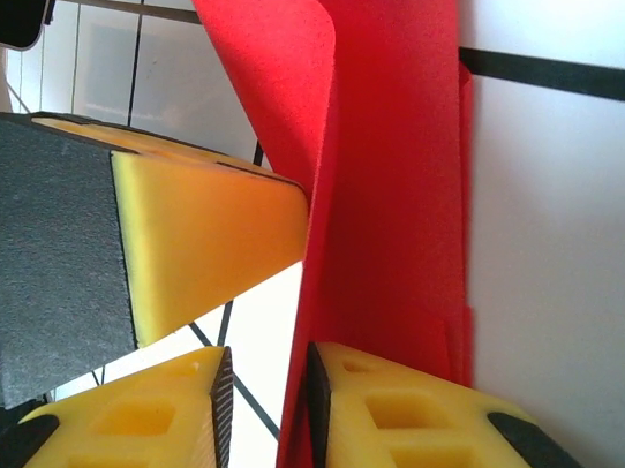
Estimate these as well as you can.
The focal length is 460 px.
[request] Which way is the red paper at [326, 13] from the fingertips, left or right, and how far? [inches] Answer in JSON. Count left as positive.
[reply] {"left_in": -0.5}
[request] What distance along the pointing axis separates the jaws from the red paper at [326, 13]? [inches] Answer in JSON.
[reply] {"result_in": 1.5}
[request] Self-check: in my camera frame, up or down to aim at the red paper at [326, 13]? Answer in JSON.
[reply] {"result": "up"}
